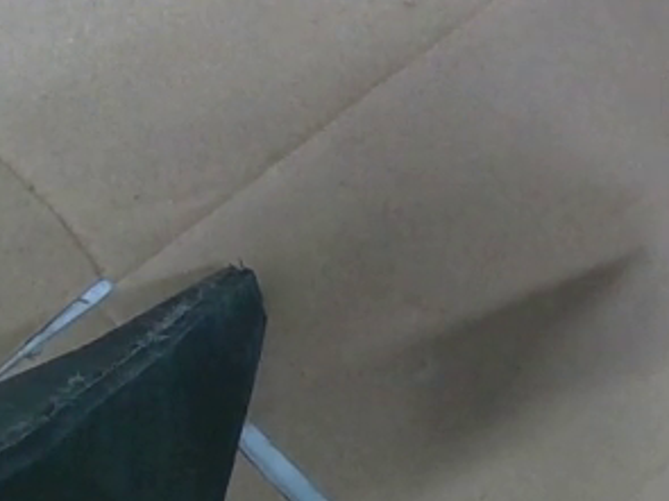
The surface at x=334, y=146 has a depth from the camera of 15.6 cm.
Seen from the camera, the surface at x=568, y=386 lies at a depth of 17.1 cm.
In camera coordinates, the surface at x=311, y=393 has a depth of 16.6 cm.
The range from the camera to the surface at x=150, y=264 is 15.7 cm.
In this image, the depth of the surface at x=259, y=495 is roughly 17.0 cm.
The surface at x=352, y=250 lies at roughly 16.0 cm from the camera.
